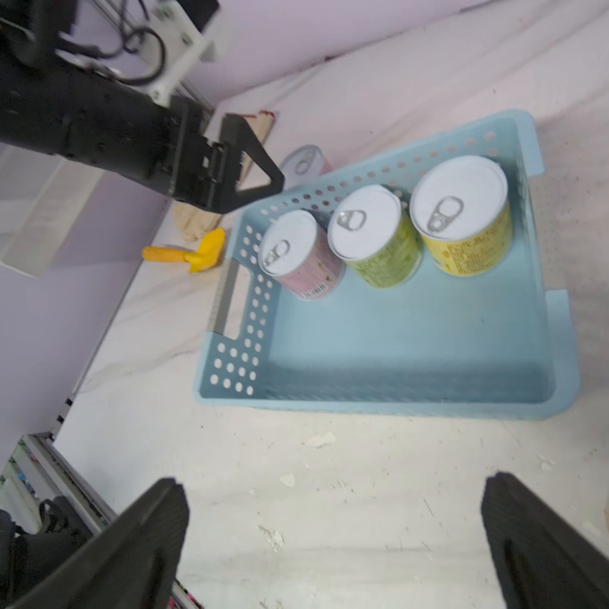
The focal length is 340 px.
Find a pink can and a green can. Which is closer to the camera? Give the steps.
Pink can: at (297, 257), depth ≈ 34.6 cm
Green can: at (372, 234), depth ≈ 30.9 cm
Comparison: 30.9 < 34.6
Answer: green can
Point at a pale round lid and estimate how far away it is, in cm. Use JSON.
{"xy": [460, 194], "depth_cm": 27.7}
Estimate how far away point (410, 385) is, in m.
0.300
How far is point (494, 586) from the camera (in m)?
0.223
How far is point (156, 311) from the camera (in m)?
0.567
